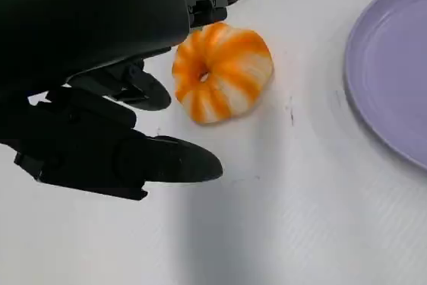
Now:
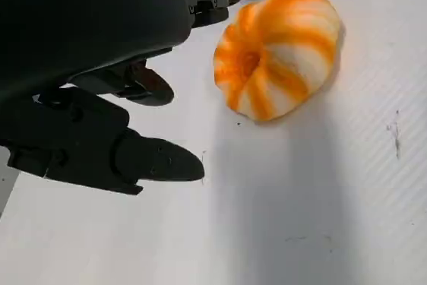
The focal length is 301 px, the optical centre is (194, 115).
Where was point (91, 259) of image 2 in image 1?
[63, 231]
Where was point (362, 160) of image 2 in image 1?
[272, 134]
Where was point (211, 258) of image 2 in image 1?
[178, 208]
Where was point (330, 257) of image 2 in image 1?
[258, 193]
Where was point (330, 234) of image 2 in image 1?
[256, 180]
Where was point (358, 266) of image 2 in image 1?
[274, 195]
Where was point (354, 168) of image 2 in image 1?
[268, 139]
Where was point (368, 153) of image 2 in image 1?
[275, 129]
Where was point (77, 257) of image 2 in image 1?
[46, 233]
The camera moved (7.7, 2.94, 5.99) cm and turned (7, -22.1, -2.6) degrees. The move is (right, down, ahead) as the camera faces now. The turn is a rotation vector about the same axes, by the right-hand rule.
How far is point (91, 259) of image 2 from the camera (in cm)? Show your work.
Match in image 1: (63, 231)
Lens distortion: small
With the camera's turn undone = (63, 231) rotated by (-7, 22.1, 2.6) degrees = (178, 260)
Disparity in x = 178 - 91 = 87 px
Pixels from centre = 178 - 194 = -16 px
Depth = (focal length · move right - pixels from centre · move ahead) / disparity = (301 · 7.7 - (-16) · 5.99) / 87 = (2317.7 - (-95.84)) / 87 = 2413.54 / 87 = 27.7 cm
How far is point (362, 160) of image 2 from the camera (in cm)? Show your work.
Match in image 1: (272, 134)
Lens distortion: small
With the camera's turn undone = (272, 134) rotated by (-7, 22.1, 2.6) degrees = (419, 187)
Disparity in x = 419 - 362 = 57 px
Pixels from centre = 419 - 194 = 225 px
Depth = (focal length · move right - pixels from centre · move ahead) / disparity = (301 · 7.7 - 225 · 5.99) / 57 = (2317.7 - 1347.75) / 57 = 969.95 / 57 = 17.0 cm
